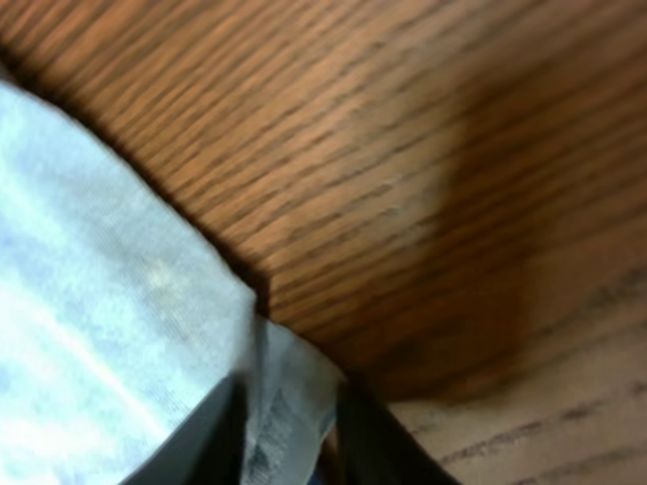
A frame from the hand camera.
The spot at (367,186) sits 8.8 cm from the camera.
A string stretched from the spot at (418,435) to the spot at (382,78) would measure 7.6 cm.
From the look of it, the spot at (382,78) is 8.3 cm from the camera.
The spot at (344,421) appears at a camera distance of 8.8 cm.
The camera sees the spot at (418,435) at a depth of 9.9 cm.
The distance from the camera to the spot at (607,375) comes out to 8.5 cm.
